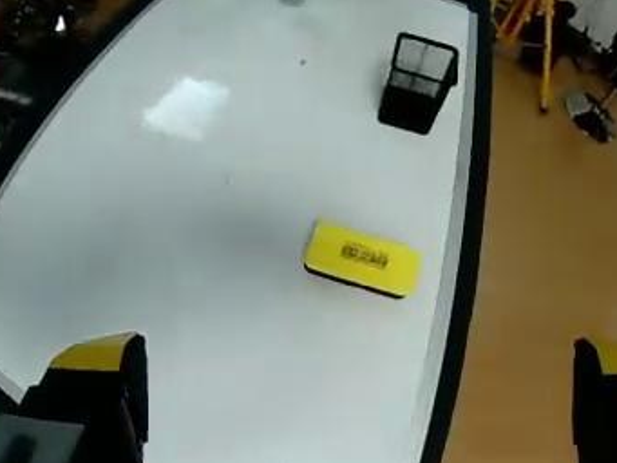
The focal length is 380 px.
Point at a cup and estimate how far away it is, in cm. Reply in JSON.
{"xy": [418, 80], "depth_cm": 42.2}
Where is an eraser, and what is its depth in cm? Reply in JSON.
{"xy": [360, 259], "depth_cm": 36.6}
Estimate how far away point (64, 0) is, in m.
1.39
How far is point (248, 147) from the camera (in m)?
0.44
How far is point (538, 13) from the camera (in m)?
1.79
